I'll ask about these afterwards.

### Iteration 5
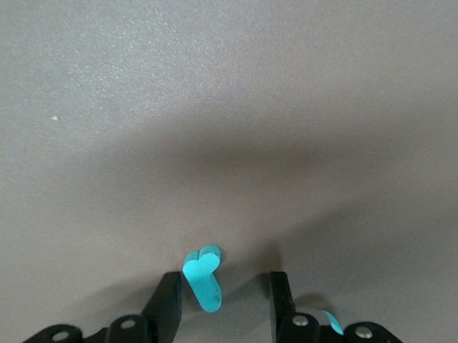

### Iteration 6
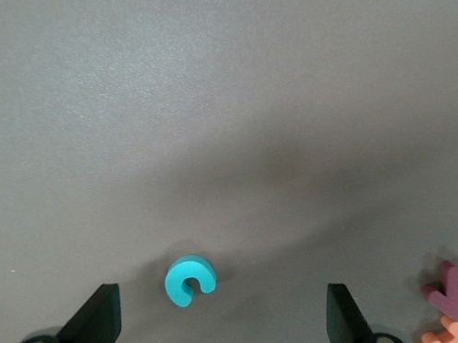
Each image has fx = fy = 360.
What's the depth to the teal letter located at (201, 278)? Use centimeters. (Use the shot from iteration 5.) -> 15.2
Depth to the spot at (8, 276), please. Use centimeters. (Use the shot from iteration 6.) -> 18.9
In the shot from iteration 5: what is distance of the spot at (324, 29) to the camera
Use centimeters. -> 14.0
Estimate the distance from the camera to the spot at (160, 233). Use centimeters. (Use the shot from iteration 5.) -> 15.4
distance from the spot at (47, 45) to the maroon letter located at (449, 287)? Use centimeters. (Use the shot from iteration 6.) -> 23.9
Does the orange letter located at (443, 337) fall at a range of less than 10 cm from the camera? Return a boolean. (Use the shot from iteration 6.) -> False
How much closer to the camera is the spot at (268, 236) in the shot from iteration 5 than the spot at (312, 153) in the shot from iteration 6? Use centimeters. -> 2.5
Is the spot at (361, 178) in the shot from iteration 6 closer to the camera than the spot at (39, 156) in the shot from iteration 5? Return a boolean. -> False
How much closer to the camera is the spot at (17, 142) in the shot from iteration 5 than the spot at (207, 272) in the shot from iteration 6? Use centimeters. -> 3.5
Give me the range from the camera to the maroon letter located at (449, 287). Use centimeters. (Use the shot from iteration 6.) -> 18.4
